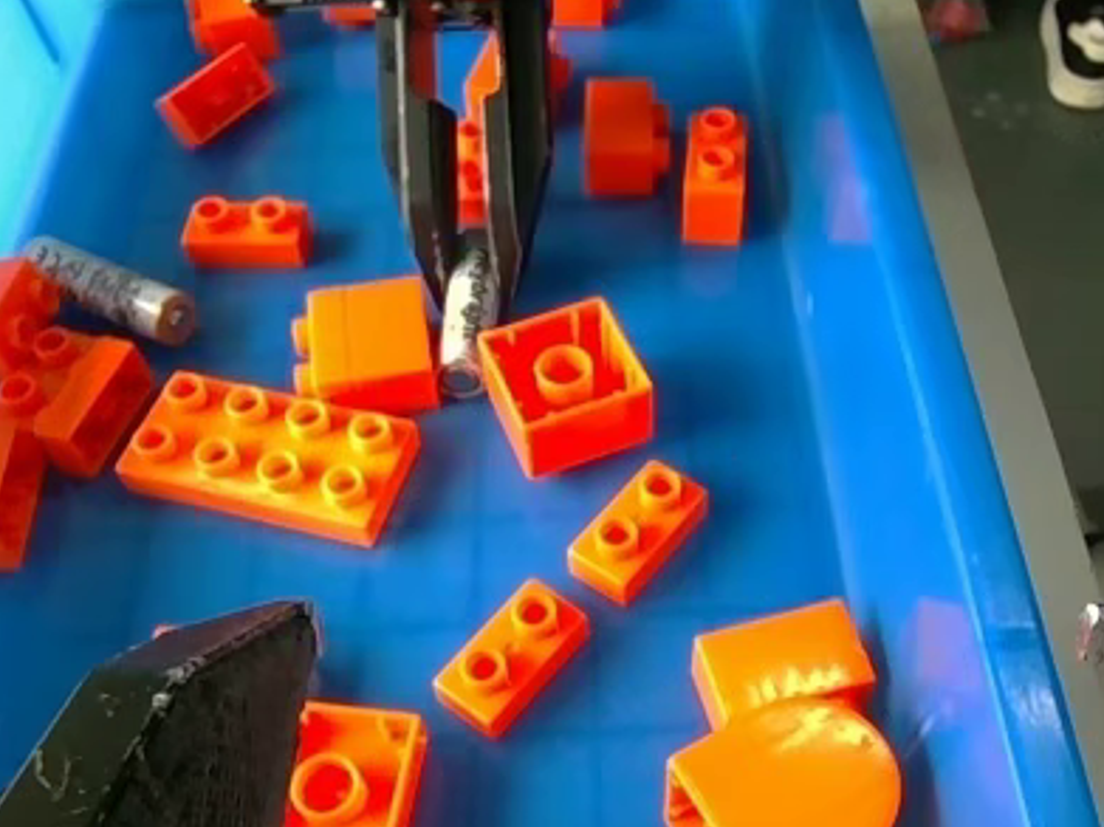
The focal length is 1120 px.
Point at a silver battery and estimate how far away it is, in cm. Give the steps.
Location: (128, 297)
Edges: (29, 259), (193, 327)
Span in pixels = √((193 − 29)² + (327 − 259)²) = 178 px
Physical span ≈ 4.4 cm
Depth = focal length × physical span ÷ span in pixels = 1120 × 4.4 ÷ 178 = 27.7 cm
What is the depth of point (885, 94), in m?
0.230
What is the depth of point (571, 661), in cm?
21.9
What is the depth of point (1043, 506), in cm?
24.0
